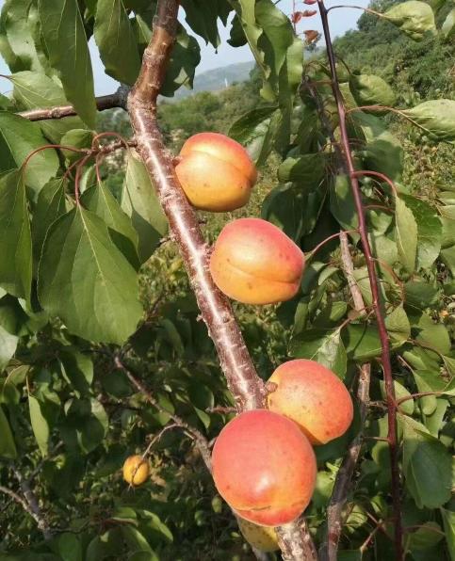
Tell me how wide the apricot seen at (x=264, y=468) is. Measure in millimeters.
46 millimetres.

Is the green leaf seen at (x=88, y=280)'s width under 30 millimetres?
No.

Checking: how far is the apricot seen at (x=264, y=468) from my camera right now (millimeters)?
375 millimetres.

